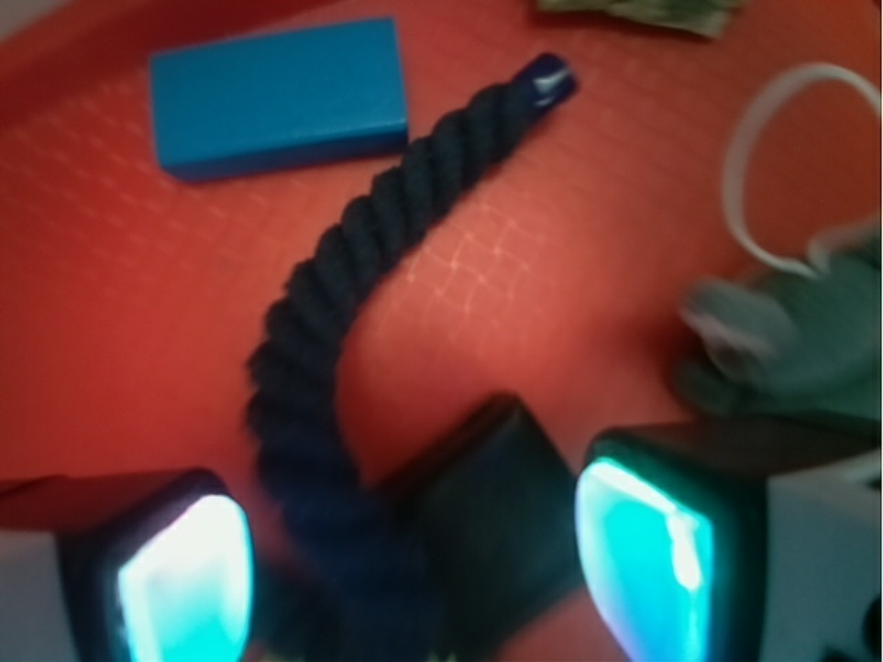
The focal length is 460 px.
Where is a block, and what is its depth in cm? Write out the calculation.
Pixel: (282, 98)
Edge pixels: (153, 119), (403, 83)
Apparent size = √((403 - 153)² + (119 - 83)²) = 253 px
Physical size ≈ 6.0 cm
Depth = focal length · physical size / apparent size = 460 · 6.0 / 253 = 10.9 cm
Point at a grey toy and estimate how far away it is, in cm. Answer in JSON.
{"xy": [787, 352], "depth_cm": 8.1}
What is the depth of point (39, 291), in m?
0.118
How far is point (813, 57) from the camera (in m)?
0.113
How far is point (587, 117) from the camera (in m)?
0.115
